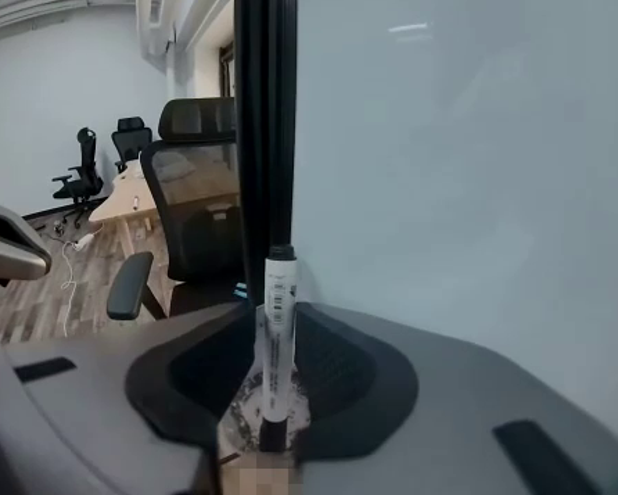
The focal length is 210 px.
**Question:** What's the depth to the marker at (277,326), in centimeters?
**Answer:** Maybe 11.4 cm.

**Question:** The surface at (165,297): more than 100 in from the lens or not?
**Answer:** No

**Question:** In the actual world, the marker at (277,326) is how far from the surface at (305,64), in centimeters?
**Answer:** Roughly 12.7 cm.

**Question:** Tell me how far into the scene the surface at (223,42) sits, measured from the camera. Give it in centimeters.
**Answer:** That's 121.4 cm.

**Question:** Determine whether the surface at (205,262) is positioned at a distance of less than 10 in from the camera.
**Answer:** No

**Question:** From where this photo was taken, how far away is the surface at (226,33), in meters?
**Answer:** 1.059 m.

